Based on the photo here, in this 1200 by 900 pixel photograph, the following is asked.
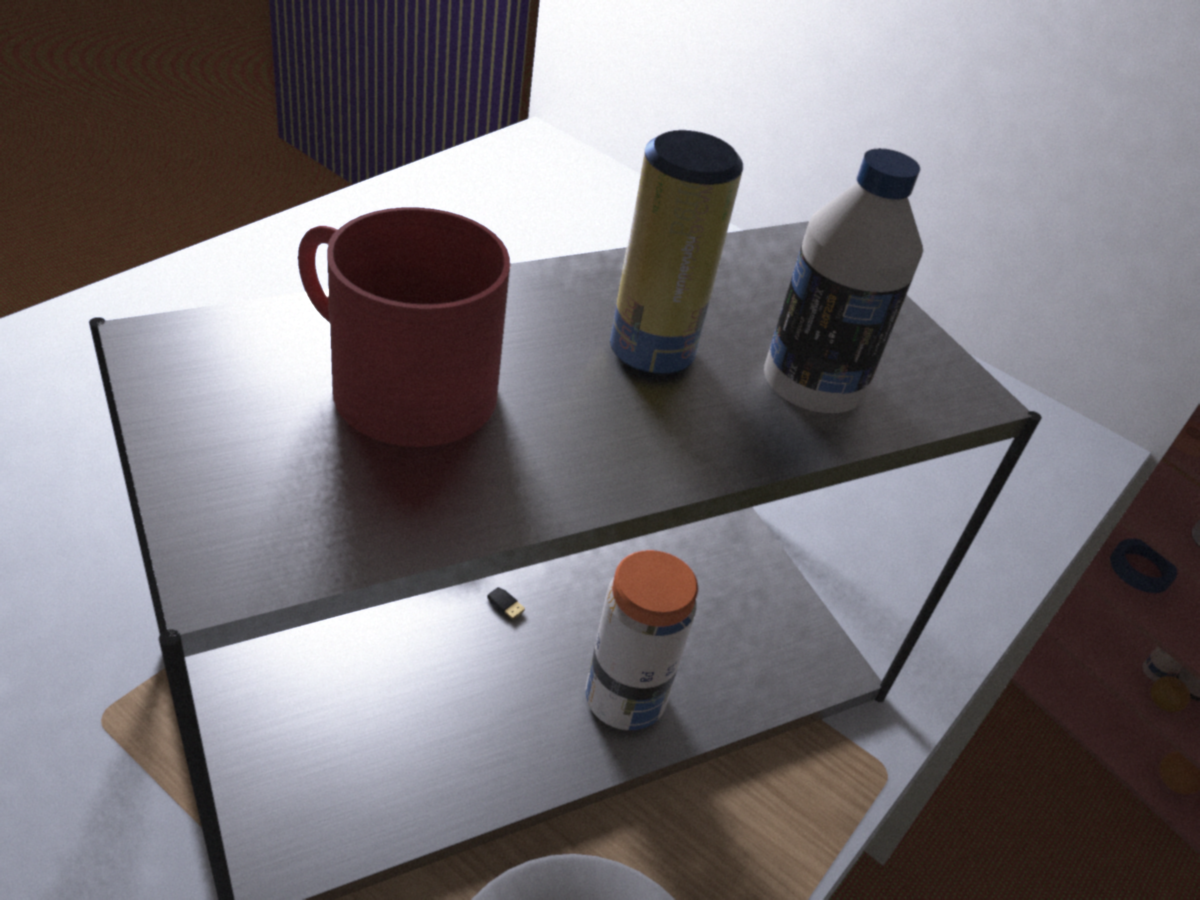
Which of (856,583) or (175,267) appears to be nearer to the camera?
(856,583)

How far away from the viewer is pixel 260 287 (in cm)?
114.7

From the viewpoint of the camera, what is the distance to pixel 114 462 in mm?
936

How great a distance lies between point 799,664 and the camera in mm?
858

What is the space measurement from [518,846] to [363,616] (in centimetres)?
21.6

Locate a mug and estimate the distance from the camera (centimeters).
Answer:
(404,346), 51.9 centimeters

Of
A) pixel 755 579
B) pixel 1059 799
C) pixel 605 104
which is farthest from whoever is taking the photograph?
pixel 1059 799

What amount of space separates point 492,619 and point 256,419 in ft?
1.105

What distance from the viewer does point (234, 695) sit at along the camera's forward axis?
2.519 feet

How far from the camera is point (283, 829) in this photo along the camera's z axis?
2.301ft

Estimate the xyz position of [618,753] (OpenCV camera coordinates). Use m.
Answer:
(0.013, 0.220, 0.777)

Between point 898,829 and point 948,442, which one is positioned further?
point 898,829

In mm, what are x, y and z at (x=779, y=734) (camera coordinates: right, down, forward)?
(138, 219, 826)

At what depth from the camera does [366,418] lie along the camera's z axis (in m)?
0.557

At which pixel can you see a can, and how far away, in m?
(674, 249), 0.574 m

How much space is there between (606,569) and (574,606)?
0.050 meters

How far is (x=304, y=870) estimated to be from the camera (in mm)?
684

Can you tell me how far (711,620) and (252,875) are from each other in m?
0.392

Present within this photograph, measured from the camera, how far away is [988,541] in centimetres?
101.7
